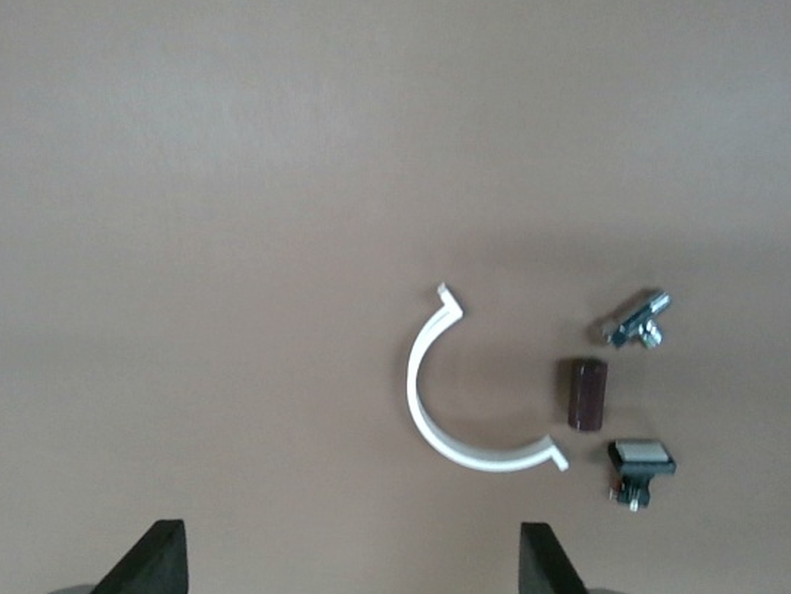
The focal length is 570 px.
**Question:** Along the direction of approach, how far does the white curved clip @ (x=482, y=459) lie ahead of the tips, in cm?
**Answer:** 35.5 cm

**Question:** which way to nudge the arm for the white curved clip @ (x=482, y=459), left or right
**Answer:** Right

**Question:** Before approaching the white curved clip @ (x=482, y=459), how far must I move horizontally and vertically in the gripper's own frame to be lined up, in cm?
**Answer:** Right by 9.7 cm, then down by 7.9 cm

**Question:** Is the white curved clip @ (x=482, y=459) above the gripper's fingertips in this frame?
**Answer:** Yes

